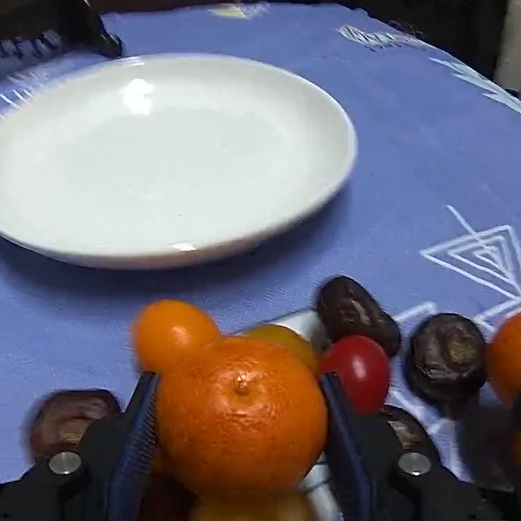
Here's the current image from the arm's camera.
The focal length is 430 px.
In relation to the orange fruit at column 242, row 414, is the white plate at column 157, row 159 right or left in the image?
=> left
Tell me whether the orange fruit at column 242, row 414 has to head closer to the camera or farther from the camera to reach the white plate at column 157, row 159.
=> farther
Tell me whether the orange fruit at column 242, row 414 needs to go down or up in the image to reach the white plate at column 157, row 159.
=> up
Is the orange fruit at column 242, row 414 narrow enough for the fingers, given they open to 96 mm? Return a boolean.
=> True
